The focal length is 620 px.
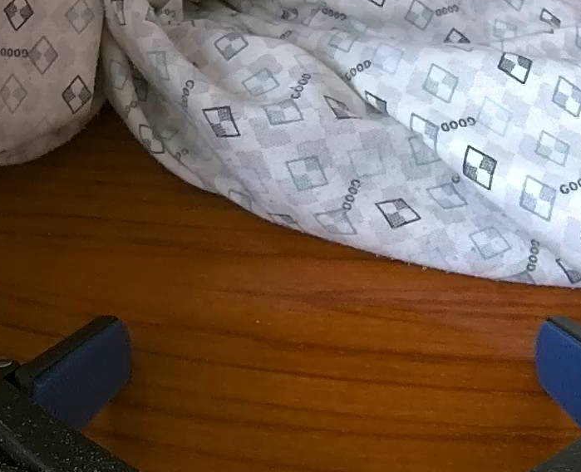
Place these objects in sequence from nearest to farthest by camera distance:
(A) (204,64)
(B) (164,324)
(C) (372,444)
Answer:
(C) (372,444)
(B) (164,324)
(A) (204,64)

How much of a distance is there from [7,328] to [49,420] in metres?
0.084

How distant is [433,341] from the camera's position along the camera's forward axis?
0.150 metres

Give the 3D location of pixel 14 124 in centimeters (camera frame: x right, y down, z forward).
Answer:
(-8.7, -3.3, 18.3)

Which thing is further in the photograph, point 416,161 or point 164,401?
point 416,161

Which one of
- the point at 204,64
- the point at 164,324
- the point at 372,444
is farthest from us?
the point at 204,64

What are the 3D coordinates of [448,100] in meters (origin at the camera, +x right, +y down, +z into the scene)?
(0.044, -0.038, 0.171)

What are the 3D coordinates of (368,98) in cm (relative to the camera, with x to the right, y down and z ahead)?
(2.3, -4.1, 18.4)

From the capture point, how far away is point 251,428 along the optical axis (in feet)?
0.447

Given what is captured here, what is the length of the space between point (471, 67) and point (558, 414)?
99 mm

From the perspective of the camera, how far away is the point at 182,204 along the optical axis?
189 millimetres

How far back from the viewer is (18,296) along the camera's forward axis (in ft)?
0.537

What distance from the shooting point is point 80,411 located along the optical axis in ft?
0.369

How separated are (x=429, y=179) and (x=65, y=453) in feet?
0.424

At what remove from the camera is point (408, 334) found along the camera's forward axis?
152 millimetres

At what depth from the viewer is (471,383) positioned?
0.140 meters

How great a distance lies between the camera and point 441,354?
14.7cm

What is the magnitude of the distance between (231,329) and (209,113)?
0.064m

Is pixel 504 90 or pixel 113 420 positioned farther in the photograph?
pixel 504 90

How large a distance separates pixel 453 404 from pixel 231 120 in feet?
0.324

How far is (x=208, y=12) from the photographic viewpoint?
0.216m

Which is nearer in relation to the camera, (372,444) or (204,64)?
(372,444)

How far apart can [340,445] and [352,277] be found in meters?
0.049
